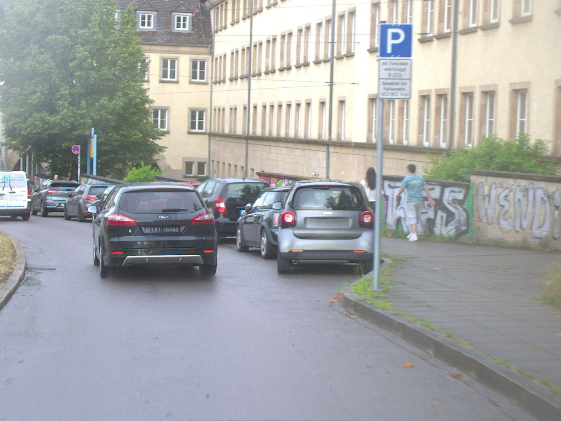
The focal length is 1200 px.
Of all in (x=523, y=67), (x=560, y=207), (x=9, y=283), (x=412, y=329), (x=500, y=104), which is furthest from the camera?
(x=500, y=104)

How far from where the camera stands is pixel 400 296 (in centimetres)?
1346

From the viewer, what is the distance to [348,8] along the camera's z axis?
5514cm

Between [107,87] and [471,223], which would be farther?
[107,87]

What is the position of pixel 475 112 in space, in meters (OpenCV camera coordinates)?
(6.35, -3.16, 39.12)

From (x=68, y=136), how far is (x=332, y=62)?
52.6 ft

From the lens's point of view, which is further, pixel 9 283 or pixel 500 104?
pixel 500 104

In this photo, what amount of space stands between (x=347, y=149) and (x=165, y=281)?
124ft

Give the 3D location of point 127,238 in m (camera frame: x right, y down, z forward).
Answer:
(-2.24, 0.40, 17.47)

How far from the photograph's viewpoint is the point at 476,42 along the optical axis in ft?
127

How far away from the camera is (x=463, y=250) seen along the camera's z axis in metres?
22.6

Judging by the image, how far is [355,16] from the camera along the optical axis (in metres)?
54.8

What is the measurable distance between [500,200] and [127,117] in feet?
142

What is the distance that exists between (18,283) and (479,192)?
12598 mm

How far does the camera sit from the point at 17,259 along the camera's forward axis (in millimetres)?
20085

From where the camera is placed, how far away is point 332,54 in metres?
57.5

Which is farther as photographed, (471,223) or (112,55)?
(112,55)

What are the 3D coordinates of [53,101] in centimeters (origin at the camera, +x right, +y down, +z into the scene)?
(-1233, -587, 6494)

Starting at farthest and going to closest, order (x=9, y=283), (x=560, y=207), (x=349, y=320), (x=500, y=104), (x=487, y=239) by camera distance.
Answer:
(x=500, y=104)
(x=487, y=239)
(x=560, y=207)
(x=9, y=283)
(x=349, y=320)

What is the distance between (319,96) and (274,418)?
53765 mm

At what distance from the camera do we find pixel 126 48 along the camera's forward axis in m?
66.6

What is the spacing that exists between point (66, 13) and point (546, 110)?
138ft

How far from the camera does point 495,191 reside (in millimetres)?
25651
